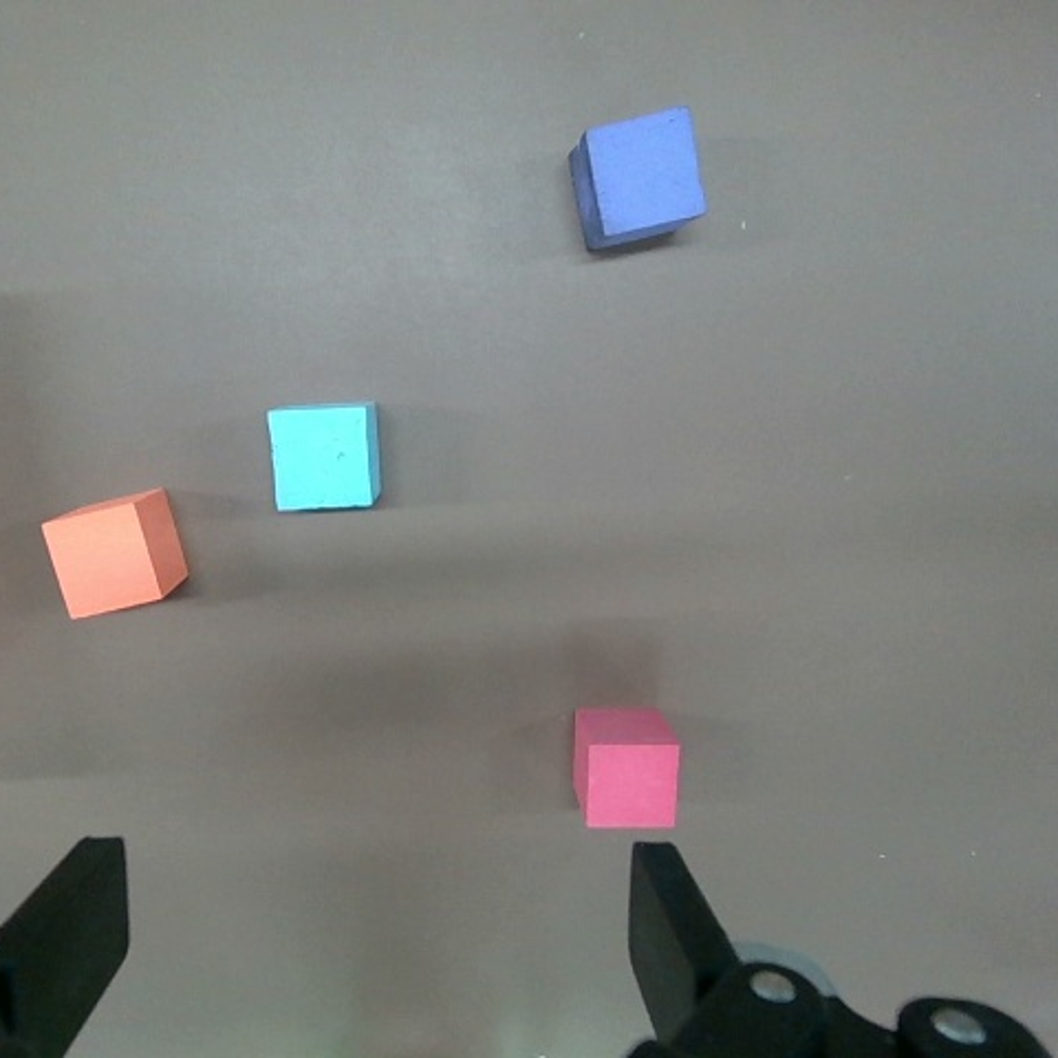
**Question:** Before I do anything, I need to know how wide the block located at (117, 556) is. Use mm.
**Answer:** 77 mm.

